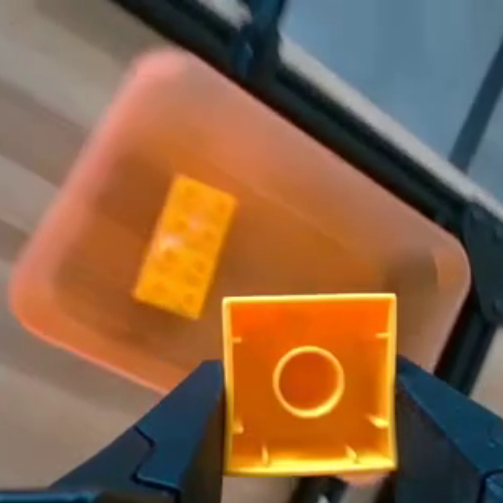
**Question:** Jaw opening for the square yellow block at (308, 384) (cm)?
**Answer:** 3.0cm

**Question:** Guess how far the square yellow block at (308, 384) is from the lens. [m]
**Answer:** 0.096m

